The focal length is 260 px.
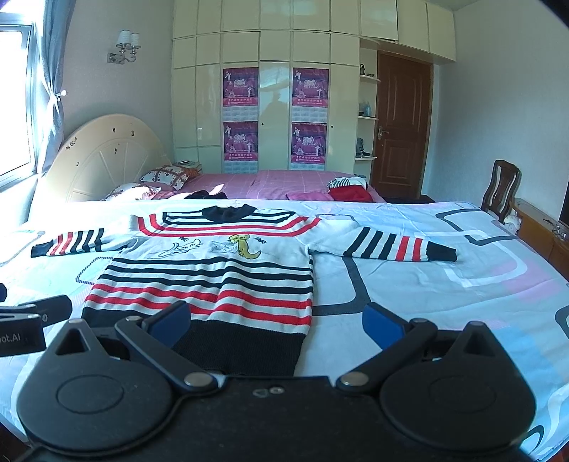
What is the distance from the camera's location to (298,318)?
38.5cm

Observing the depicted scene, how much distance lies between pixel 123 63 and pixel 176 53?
979 mm

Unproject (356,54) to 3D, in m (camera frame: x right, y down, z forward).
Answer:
(0.842, -2.053, 2.270)

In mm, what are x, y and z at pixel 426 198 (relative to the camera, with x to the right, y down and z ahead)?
(2101, -633, 3324)

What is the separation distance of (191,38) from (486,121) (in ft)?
10.896

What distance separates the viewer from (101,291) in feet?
1.352

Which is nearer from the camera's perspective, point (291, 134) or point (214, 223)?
point (214, 223)

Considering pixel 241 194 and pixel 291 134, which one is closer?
pixel 241 194

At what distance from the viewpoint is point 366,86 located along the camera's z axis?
9.034 ft

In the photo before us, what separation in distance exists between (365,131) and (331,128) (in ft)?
2.089

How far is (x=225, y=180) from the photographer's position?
87.62 inches

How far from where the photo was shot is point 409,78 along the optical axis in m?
2.720

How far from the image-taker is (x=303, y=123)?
2668 millimetres

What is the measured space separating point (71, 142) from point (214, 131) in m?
1.770

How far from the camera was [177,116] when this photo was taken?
2620mm

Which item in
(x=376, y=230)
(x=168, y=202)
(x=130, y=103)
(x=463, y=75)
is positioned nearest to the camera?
(x=376, y=230)

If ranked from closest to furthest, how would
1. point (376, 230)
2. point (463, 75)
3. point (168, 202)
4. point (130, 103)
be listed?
1. point (376, 230)
2. point (168, 202)
3. point (130, 103)
4. point (463, 75)

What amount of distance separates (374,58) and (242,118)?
1881mm

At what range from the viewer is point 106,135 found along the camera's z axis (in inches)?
58.97

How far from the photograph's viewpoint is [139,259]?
52.3cm

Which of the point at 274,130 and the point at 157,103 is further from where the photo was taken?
the point at 274,130

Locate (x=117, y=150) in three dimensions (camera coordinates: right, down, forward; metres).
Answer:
(-1.219, -0.700, 1.659)

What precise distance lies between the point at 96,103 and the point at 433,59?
3.716 metres
